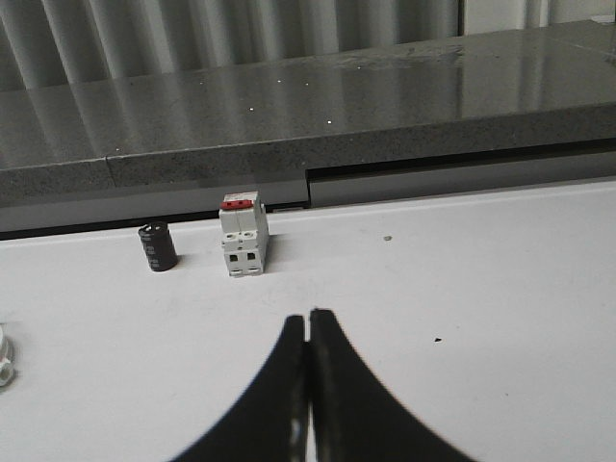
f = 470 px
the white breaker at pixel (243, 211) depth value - 46.1 cm
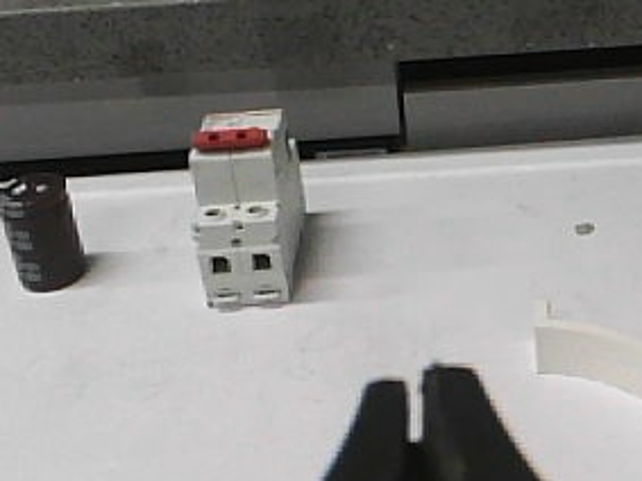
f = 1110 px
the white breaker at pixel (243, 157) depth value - 46.2 cm
